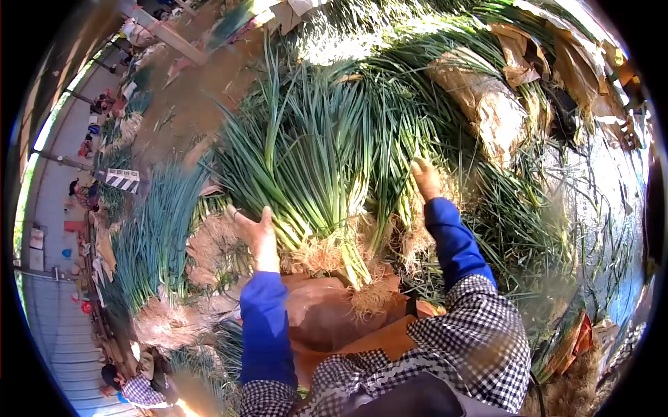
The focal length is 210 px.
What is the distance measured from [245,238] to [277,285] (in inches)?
5.37

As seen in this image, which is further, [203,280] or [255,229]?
[203,280]

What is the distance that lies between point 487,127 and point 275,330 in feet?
2.869

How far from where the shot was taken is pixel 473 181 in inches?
28.29

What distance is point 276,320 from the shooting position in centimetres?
37.6

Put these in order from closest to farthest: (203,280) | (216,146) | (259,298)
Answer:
(259,298) < (203,280) < (216,146)

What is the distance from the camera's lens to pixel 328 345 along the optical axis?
0.459m

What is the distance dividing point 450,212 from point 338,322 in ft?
1.194

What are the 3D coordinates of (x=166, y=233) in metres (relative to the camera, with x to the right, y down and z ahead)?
(-0.726, 0.094, 0.694)

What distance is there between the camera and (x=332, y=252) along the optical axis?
550 millimetres

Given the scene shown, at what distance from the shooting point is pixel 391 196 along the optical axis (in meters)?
0.674

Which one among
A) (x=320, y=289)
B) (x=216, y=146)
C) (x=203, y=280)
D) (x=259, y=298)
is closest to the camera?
(x=259, y=298)

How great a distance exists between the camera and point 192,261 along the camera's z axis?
700 millimetres

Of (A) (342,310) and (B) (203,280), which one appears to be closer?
(A) (342,310)

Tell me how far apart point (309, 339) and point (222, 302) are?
0.503 meters

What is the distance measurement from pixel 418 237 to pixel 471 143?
1.386 feet

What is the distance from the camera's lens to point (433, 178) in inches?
20.19

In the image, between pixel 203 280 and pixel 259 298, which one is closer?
pixel 259 298

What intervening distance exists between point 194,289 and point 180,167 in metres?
0.603

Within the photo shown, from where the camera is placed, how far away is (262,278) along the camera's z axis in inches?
16.05

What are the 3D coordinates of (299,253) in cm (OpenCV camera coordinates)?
(-9.9, 11.3, 55.7)

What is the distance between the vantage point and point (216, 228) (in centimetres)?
67.7

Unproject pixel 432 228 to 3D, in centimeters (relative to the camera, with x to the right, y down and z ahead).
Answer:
(23.8, 4.1, 49.5)
